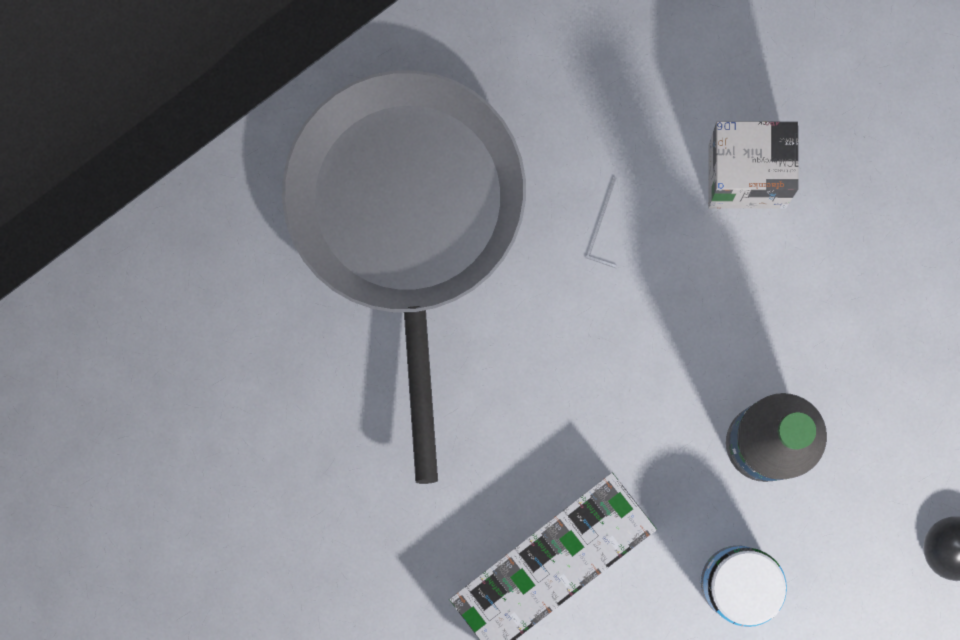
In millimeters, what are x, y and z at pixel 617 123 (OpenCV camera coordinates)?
(137, -196, 1950)

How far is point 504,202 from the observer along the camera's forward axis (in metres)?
1.936

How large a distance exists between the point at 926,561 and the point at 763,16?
0.560m

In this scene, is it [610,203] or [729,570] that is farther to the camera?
[610,203]

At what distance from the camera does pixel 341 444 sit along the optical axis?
6.344 ft

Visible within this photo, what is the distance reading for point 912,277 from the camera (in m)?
1.919

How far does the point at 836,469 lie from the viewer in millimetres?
1905

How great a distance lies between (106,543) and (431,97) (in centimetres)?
54.8

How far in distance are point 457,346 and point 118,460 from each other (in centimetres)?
35.6

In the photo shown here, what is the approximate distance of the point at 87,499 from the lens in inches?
76.45

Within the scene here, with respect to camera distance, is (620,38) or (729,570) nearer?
(729,570)

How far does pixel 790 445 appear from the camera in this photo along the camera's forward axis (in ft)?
5.287

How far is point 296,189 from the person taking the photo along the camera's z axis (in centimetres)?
193.0

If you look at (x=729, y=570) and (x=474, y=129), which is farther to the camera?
(x=474, y=129)

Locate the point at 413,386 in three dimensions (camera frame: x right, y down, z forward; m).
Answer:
(-0.064, 0.064, 1.878)

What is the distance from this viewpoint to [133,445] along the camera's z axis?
1945 millimetres

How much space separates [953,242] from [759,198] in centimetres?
20.8
